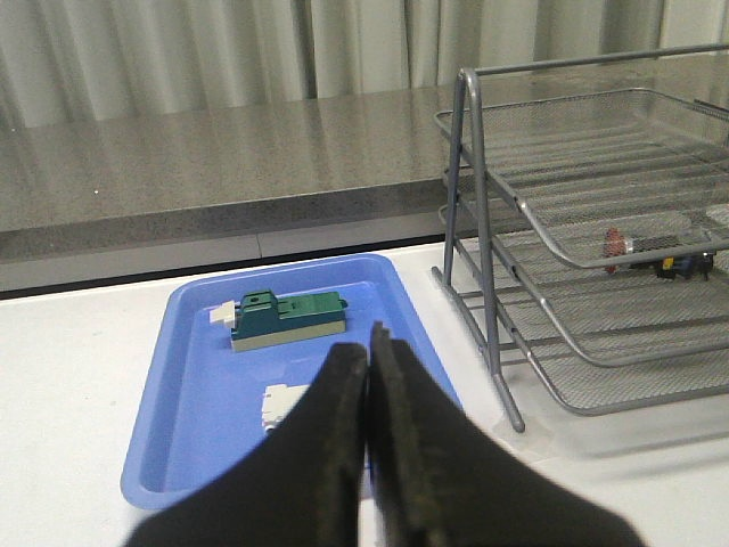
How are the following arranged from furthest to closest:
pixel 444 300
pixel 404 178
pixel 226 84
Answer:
pixel 226 84, pixel 404 178, pixel 444 300

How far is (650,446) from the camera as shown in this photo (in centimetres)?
43.4

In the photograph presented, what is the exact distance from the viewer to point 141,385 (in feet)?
1.772

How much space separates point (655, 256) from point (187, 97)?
95.0cm

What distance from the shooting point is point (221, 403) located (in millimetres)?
505

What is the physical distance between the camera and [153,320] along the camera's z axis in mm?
637

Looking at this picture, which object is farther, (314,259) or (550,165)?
(314,259)

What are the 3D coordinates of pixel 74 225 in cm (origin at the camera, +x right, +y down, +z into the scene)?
(-34.5, -3.0, 67.1)

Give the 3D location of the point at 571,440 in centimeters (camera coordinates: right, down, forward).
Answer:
(16.2, 15.0, 44.6)

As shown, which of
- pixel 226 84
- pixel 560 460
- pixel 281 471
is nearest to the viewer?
pixel 281 471

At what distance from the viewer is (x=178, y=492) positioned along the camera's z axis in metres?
0.391

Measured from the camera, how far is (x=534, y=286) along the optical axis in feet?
1.315

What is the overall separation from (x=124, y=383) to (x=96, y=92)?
2.402 feet

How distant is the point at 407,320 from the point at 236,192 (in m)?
0.305

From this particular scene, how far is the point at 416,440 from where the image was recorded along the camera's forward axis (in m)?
0.074

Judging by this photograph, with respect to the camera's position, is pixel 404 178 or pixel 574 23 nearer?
pixel 404 178

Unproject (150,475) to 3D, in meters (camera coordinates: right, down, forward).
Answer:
(-0.159, 0.167, 0.420)

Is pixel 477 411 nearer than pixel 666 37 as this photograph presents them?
Yes

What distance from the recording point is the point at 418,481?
0.208 feet

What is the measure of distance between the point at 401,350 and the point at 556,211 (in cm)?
43.1

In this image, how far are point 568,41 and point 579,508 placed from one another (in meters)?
1.323

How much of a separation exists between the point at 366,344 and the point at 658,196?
0.301m

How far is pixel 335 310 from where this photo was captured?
1.881 feet
